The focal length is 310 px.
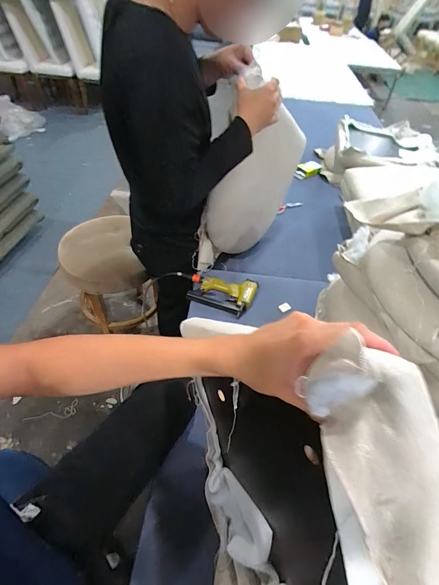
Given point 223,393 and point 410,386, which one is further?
point 223,393

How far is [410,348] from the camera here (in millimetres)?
587

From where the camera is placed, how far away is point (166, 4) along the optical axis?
60.2cm

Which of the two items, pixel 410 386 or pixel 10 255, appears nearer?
pixel 410 386

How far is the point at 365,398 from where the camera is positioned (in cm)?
23.5

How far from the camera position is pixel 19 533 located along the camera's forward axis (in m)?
0.328

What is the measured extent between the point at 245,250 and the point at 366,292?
524mm

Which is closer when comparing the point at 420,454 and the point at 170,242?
the point at 420,454

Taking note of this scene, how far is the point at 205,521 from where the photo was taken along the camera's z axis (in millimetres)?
600

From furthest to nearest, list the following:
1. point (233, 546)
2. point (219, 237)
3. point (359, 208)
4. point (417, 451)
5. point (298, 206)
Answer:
point (298, 206) > point (219, 237) > point (359, 208) > point (233, 546) > point (417, 451)

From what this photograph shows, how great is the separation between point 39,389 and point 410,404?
0.365 metres

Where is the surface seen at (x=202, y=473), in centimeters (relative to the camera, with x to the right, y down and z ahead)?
(-3.6, 37.9, 64.6)

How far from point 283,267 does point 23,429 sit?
1.348m

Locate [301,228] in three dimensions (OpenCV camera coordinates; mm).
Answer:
(336, -260, 1264)

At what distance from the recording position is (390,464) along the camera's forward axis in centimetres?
22.0

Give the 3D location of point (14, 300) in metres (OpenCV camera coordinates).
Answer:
(-1.383, 0.055, 2.088)

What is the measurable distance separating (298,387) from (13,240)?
8.046ft

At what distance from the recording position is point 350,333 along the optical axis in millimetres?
238

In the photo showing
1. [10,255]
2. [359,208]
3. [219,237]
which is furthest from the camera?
[10,255]

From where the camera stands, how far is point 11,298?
2.077 meters

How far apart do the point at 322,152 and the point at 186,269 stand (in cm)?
109.2

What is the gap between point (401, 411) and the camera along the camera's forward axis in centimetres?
22.1

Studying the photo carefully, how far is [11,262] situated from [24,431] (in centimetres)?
124.0
